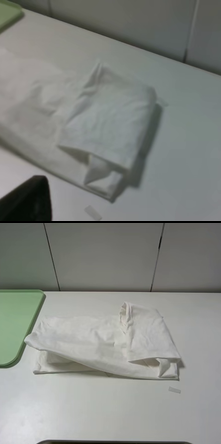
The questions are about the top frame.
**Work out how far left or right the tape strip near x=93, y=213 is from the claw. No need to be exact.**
left by 3 inches

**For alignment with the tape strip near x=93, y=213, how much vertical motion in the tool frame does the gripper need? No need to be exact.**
down by 8 inches

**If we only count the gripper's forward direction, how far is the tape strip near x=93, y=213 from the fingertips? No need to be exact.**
9 inches

